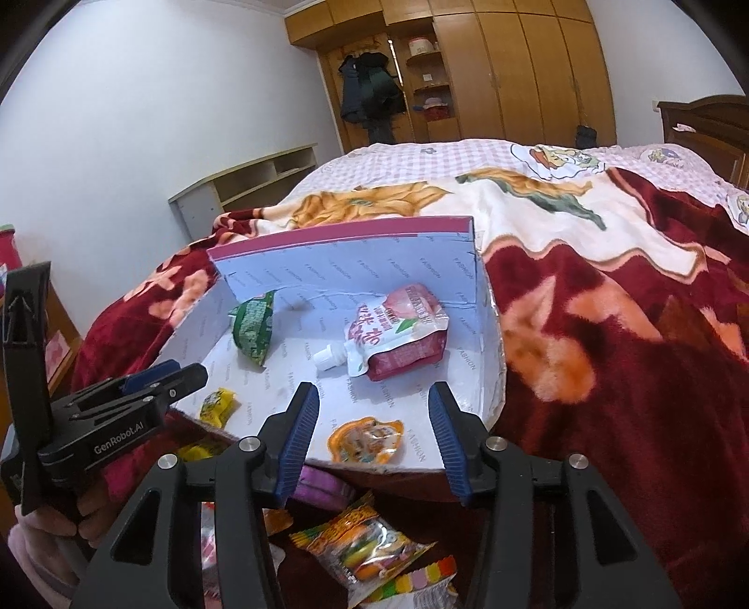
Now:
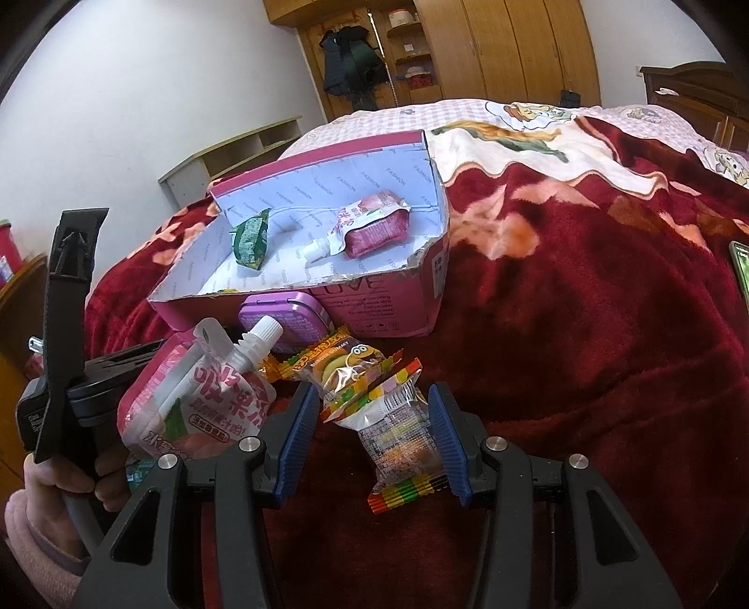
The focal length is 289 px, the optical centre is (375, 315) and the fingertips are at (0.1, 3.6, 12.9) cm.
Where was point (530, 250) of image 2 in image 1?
[584, 394]
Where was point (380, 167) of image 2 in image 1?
[412, 255]
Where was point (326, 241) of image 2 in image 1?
[342, 350]
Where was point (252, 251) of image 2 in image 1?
[254, 344]
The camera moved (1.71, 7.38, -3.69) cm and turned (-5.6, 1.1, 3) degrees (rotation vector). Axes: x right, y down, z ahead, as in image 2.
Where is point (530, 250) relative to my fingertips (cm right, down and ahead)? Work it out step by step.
Match in image 1: (584, 394)
Lens distortion: too large to triangulate
Depth ≈ 18.1 cm
Right of the camera ≈ 11.0 cm
Down from the camera ≈ -4.6 cm
From the fingertips = (right, down, depth) - fingertips = (11.0, -4.6, 18.1) - (0.1, 3.6, 12.9) = (10.9, -8.2, 5.2) cm
Between the fingers? no
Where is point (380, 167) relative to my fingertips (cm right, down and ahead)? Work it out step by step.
Match in image 1: (412, 255)
Lens distortion: too large to triangulate
Depth ≈ 25.4 cm
Right of the camera ≈ 0.4 cm
Down from the camera ≈ -14.4 cm
From the fingertips = (right, down, depth) - fingertips = (0.4, -14.4, 25.4) - (0.1, 3.6, 12.9) = (0.3, -18.0, 12.5) cm
Between the fingers? no
